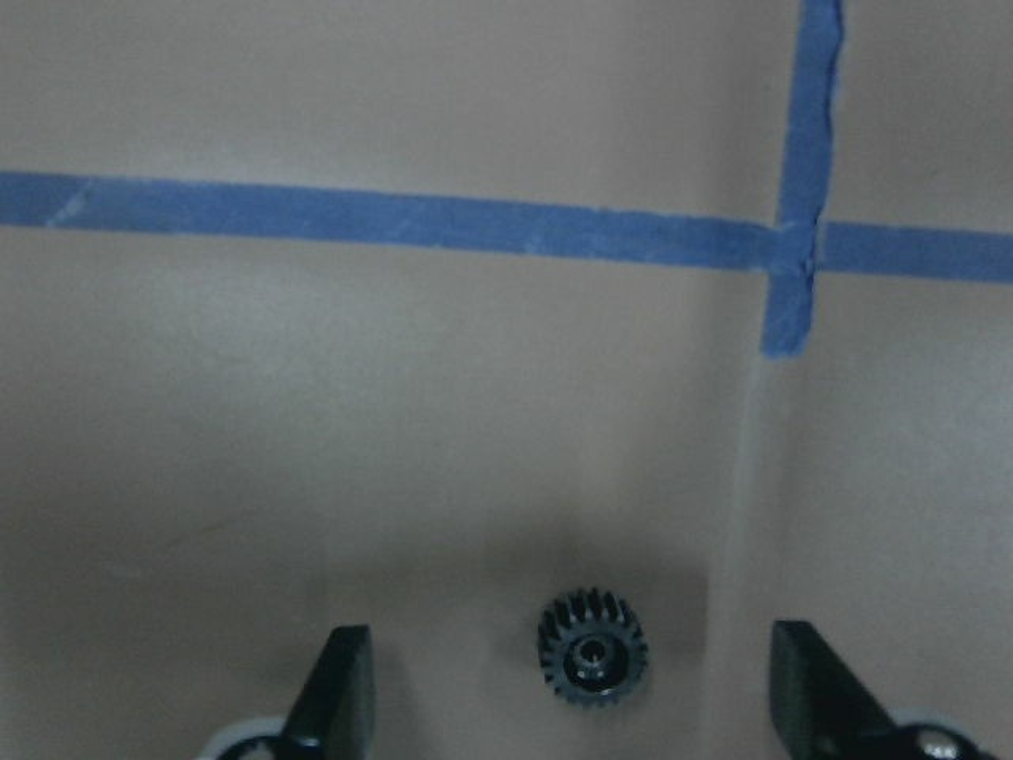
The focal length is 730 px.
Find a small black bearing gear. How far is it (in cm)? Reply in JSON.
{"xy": [592, 648], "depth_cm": 15.2}
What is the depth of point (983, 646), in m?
0.162
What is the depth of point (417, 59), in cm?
13.7
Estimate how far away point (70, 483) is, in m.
0.147
